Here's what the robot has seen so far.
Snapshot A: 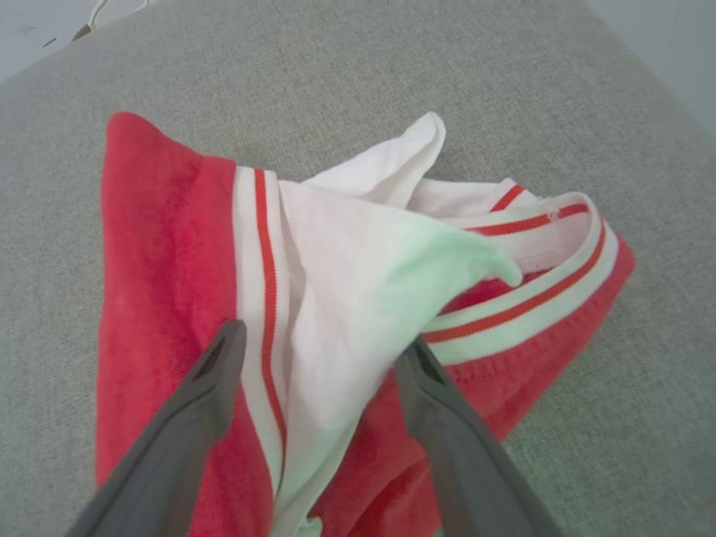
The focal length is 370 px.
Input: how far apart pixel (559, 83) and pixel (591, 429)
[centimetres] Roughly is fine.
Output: Approximately 16 centimeters.
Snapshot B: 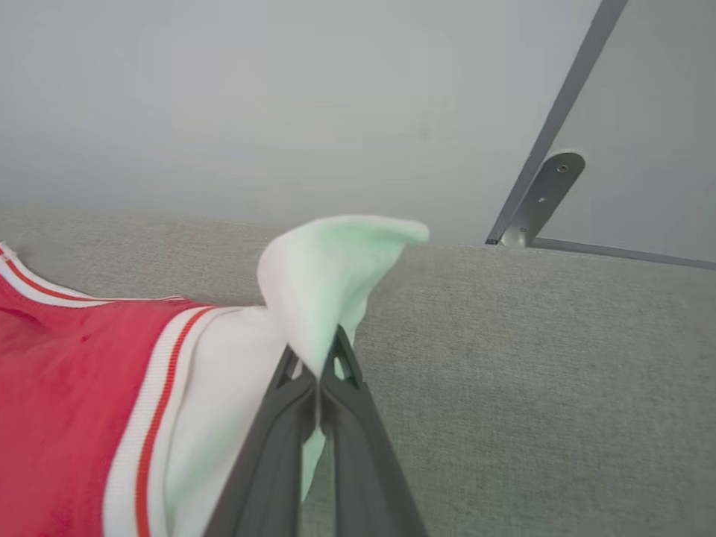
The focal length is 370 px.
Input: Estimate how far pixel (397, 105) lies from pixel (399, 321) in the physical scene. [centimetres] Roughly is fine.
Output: The distance is about 20 centimeters.
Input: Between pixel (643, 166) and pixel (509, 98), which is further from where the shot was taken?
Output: Pixel (643, 166) is further away.
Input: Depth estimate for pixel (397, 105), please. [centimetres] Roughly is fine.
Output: Roughly 33 centimeters.
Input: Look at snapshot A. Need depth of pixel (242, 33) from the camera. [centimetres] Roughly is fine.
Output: I'd say 24 centimeters.
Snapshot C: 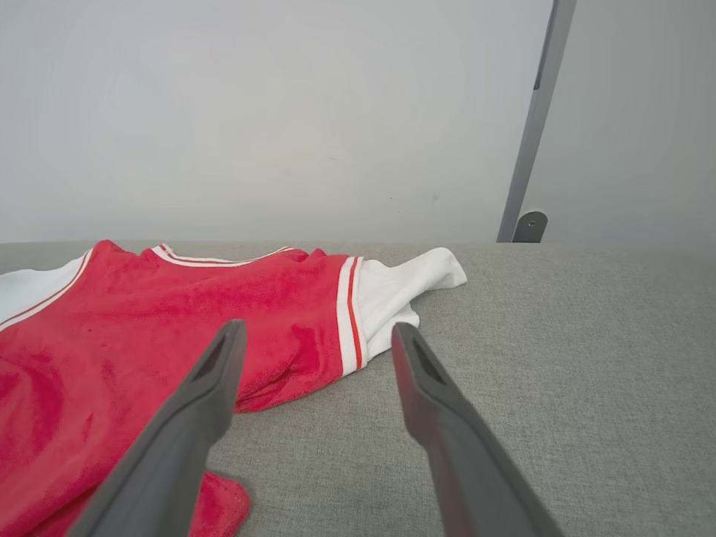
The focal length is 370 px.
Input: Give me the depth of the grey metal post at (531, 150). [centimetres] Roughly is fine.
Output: 52 centimeters.
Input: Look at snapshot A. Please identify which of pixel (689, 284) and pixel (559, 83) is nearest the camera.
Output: It looks like pixel (689, 284) is nearer.
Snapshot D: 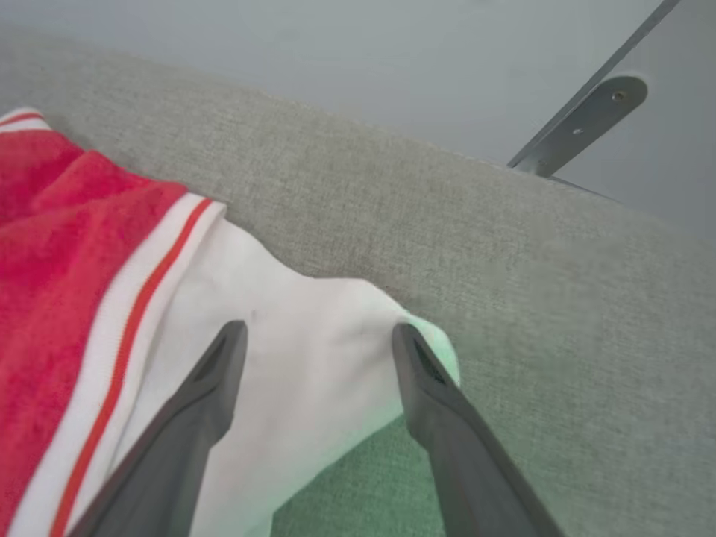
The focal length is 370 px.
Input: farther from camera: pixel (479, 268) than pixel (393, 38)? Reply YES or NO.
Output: NO
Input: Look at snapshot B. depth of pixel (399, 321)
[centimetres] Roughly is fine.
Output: 24 centimeters.
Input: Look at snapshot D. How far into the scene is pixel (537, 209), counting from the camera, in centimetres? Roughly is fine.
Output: Around 18 centimeters.
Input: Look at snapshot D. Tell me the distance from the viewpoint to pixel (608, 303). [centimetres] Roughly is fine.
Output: 18 centimeters, roughly.
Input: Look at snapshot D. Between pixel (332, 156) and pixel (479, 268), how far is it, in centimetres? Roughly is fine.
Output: It's about 9 centimeters.
